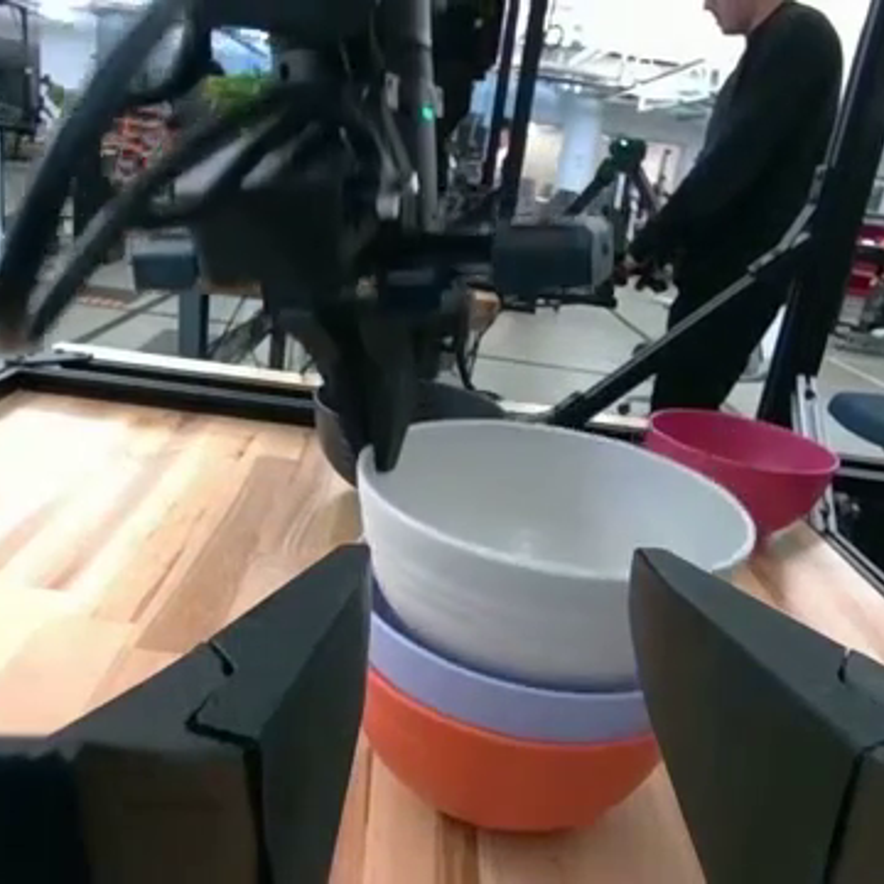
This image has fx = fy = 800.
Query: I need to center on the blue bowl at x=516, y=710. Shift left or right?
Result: right
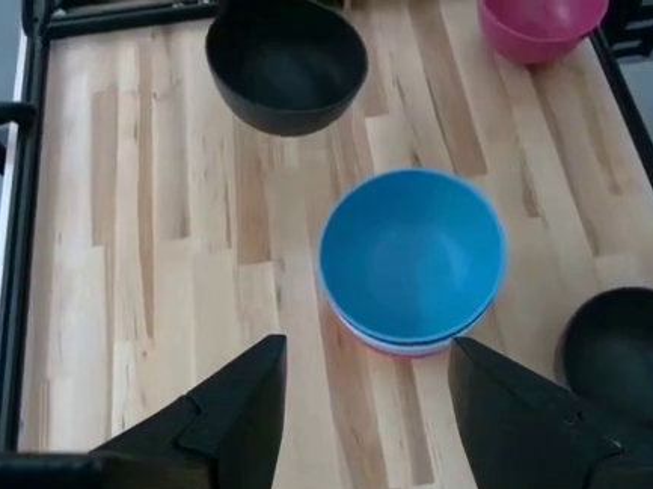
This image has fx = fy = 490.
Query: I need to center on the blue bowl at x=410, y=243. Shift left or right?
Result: right
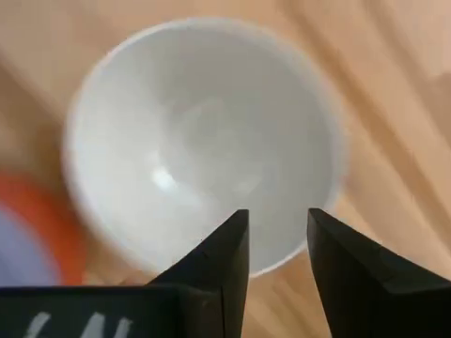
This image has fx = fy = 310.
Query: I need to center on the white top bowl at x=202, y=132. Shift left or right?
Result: left
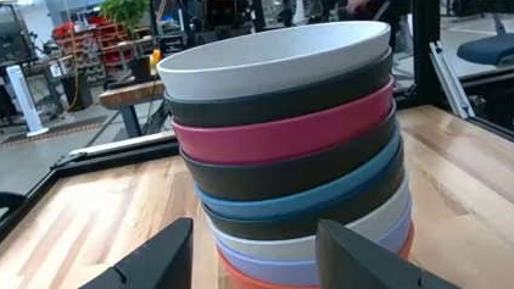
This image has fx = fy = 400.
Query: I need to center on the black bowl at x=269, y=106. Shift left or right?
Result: right
